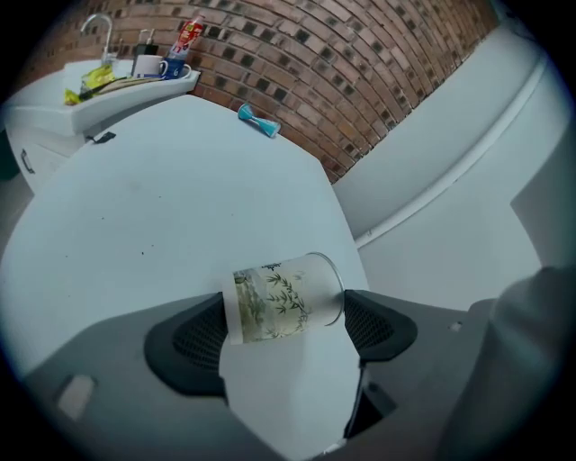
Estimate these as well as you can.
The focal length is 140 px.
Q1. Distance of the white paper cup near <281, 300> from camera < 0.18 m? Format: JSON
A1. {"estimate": true}

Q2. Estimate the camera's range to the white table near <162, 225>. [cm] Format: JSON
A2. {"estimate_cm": 11}

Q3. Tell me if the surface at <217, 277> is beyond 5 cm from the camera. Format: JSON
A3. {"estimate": true}

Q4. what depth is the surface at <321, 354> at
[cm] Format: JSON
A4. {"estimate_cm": 13}

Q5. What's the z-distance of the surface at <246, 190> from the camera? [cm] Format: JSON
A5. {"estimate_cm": 20}

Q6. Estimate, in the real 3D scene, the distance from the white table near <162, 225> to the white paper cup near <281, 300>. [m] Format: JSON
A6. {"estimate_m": 0.13}

